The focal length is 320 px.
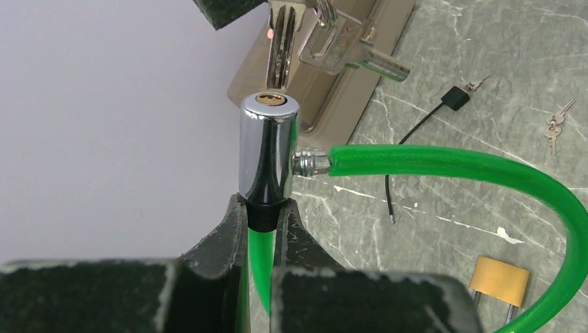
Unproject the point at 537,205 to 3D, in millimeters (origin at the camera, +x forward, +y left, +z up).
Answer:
(427, -317, -51)

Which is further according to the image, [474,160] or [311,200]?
[311,200]

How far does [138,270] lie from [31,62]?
26.94 inches

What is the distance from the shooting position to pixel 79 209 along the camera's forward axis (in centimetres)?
61.6

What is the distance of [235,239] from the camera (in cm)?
9.2

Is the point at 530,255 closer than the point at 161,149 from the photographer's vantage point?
Yes

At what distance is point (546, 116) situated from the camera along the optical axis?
0.465 meters

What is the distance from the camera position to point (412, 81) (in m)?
0.646

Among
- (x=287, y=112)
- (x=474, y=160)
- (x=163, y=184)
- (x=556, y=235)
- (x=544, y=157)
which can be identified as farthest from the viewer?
(x=163, y=184)

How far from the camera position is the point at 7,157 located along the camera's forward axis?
53.5cm

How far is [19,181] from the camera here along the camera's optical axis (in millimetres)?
551

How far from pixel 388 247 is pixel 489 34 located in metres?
0.418

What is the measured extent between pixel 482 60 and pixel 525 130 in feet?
0.531

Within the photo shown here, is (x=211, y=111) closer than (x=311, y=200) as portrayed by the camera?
No

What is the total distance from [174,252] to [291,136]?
73.5cm

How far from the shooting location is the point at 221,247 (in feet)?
0.282

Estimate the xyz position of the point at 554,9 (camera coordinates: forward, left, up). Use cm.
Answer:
(52.4, -41.5, 25.0)

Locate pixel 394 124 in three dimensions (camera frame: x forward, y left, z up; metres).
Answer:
(0.630, -0.193, 0.082)

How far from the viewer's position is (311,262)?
7.7 cm

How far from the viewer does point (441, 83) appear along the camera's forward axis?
0.600 m

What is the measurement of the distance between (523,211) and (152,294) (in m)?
0.516

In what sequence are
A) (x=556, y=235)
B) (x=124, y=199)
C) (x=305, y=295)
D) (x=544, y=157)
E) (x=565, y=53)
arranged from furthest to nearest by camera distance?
1. (x=124, y=199)
2. (x=565, y=53)
3. (x=544, y=157)
4. (x=556, y=235)
5. (x=305, y=295)

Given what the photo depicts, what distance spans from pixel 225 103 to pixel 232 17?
2.341 feet
